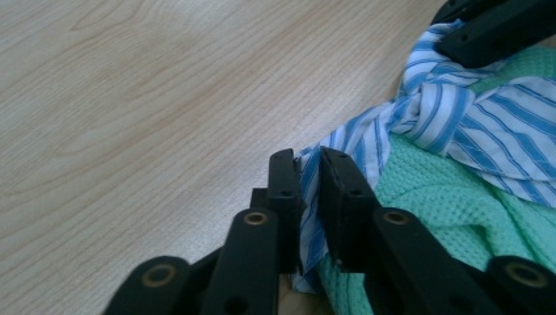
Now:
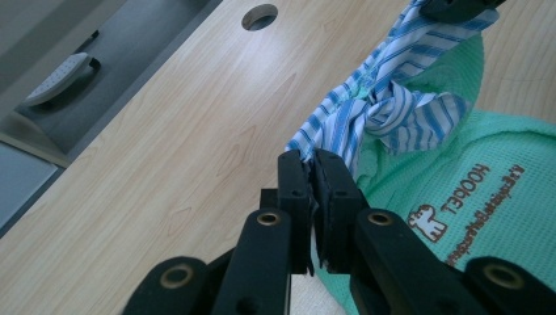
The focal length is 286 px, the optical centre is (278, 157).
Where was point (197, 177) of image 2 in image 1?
[25, 23]
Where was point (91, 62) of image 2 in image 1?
out of view
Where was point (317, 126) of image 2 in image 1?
moved
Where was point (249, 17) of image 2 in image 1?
out of view
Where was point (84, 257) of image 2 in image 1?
out of view
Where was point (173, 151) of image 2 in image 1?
out of view
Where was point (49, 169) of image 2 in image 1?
out of view
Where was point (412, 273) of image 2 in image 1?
on the gripper
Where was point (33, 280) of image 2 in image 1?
out of view
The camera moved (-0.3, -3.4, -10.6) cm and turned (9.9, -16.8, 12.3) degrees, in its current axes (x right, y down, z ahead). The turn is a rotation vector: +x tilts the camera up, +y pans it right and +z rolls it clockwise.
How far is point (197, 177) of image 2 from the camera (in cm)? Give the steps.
In image 1: (25, 23)
Lens distortion: small
Without the rotation = (25, 23) rotated by (-9.9, 16.8, -12.3) degrees = (141, 133)
Parallax in x = 141 - 197 = -56 px
Pixels from centre = 141 - 278 = -137 px
Depth = (focal length * move right - pixels from centre * move ahead) / parallax = (286 * (-0.3) - (-137) * (-10.6)) / (-56) = (-85.8 - 1452.2) / (-56) = -1538 / (-56) = 27.5 cm
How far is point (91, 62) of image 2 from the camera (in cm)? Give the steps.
In image 1: out of view, so can't triangulate
Estimated depth: about 146.4 cm
